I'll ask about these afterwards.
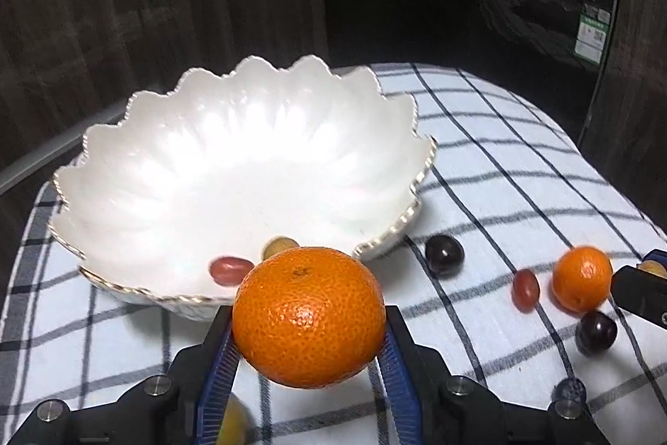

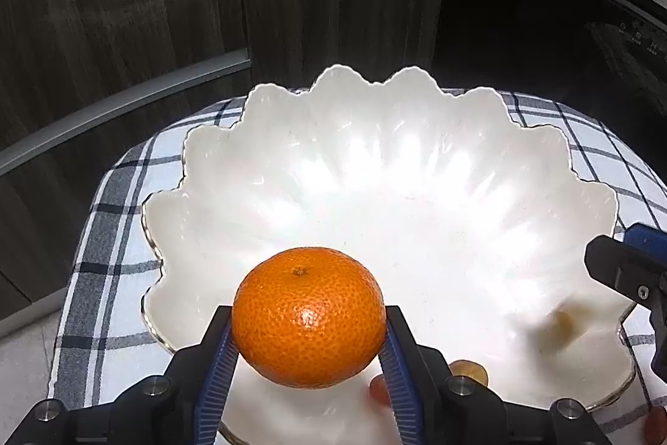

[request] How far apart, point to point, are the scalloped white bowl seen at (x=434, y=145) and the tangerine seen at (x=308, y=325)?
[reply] 0.228 m
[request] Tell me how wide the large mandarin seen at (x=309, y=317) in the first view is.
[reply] 0.045 m
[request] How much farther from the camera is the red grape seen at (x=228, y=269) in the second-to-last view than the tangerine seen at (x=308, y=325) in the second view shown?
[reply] 0.141 m
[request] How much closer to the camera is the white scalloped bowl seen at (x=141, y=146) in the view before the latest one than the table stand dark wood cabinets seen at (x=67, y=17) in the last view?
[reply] 0.048 m
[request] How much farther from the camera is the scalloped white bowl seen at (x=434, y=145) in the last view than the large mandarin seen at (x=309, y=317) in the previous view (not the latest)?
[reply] 0.184 m
